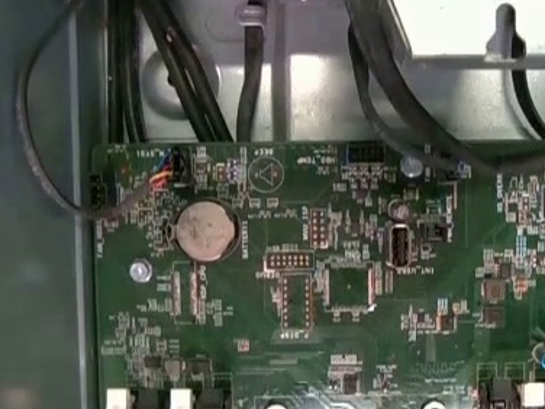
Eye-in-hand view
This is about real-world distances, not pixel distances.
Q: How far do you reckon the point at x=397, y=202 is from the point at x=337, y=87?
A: 5 centimeters.
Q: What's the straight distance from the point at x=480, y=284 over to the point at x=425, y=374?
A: 4 centimeters.
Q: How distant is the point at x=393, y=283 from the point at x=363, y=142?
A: 5 centimeters.
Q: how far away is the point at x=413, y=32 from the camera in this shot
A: 12 centimeters.
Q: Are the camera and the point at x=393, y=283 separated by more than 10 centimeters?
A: Yes.
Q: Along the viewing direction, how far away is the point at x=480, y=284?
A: 19 centimeters.
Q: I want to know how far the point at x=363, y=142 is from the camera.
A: 20 centimeters.
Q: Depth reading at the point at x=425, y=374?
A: 20 centimeters.
